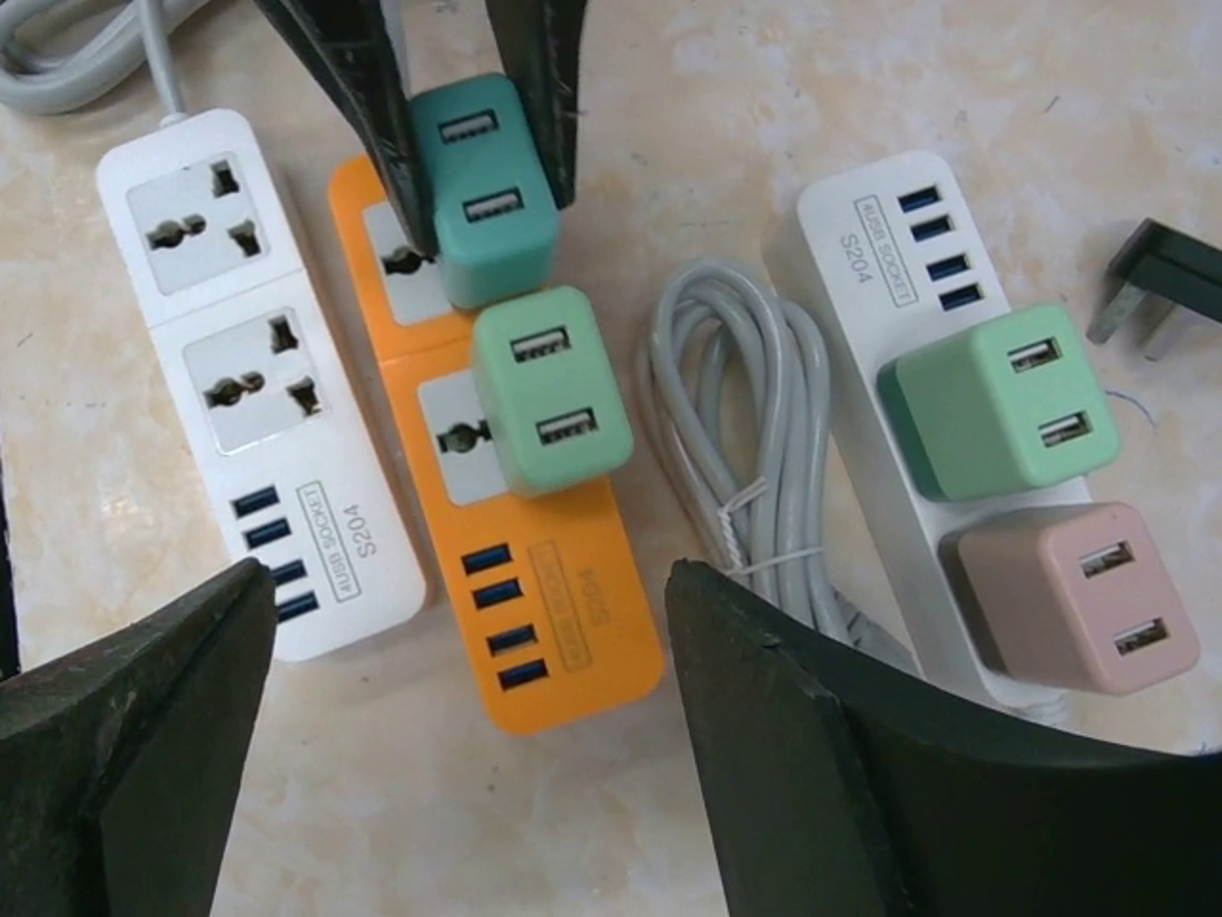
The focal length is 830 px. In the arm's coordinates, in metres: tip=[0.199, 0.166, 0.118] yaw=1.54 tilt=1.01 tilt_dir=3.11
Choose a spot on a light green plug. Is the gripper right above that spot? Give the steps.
Light green plug: at (550, 392)
Going straight down, the gripper lands at: (476, 577)
Offset right in the picture ≈ 0.015 m
Offset up in the picture ≈ 0.037 m
Picture right, in the arm's axes = (cos(yaw), sin(yaw)) = (cos(1.54), sin(1.54)) = (0.031, 1.000)
Picture up, in the arm's axes = (-sin(yaw), cos(yaw)) = (-1.000, 0.031)
Move = offset right × picture right + offset up × picture up = 0.015 × (0.031, 1.000) + 0.037 × (-1.000, 0.031) = (-0.037, 0.016) m
Goal = tip + move = (0.199, 0.166) + (-0.037, 0.016) = (0.162, 0.182) m
Length of the move = √((-0.037)² + 0.016²) = 0.040 m
Lined up (within 0.02 m)? 0.040 ≥ 0.02, so no
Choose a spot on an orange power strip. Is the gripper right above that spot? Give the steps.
Orange power strip: at (554, 612)
Going straight down, the gripper lands at: (476, 577)
Offset right in the picture ≈ 0.019 m
Offset up in the picture ≈ -0.008 m
Picture right, in the arm's axes = (cos(yaw), sin(yaw)) = (cos(1.54), sin(1.54)) = (0.031, 1.000)
Picture up, in the arm's axes = (-sin(yaw), cos(yaw)) = (-1.000, 0.031)
Move = offset right × picture right + offset up × picture up = 0.019 × (0.031, 1.000) + (-0.008) × (-1.000, 0.031) = (0.009, 0.019) m
Goal = tip + move = (0.199, 0.166) + (0.009, 0.019) = (0.208, 0.185) m
Length of the move = √(0.009² + 0.019²) = 0.021 m
Lined up (within 0.02 m)? 0.021 ≥ 0.02, so no
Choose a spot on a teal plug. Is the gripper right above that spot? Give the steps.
Teal plug: at (489, 182)
Going straight down, the gripper lands at: (476, 577)
Offset right in the picture ≈ 0.003 m
Offset up in the picture ≈ 0.081 m
Picture right, in the arm's axes = (cos(yaw), sin(yaw)) = (cos(1.54), sin(1.54)) = (0.031, 1.000)
Picture up, in the arm's axes = (-sin(yaw), cos(yaw)) = (-1.000, 0.031)
Move = offset right × picture right + offset up × picture up = 0.003 × (0.031, 1.000) + 0.081 × (-1.000, 0.031) = (-0.081, 0.006) m
Goal = tip + move = (0.199, 0.166) + (-0.081, 0.006) = (0.118, 0.172) m
Length of the move = √((-0.081)² + 0.006²) = 0.081 m
Lined up (within 0.02 m)? 0.081 ≥ 0.02, so no
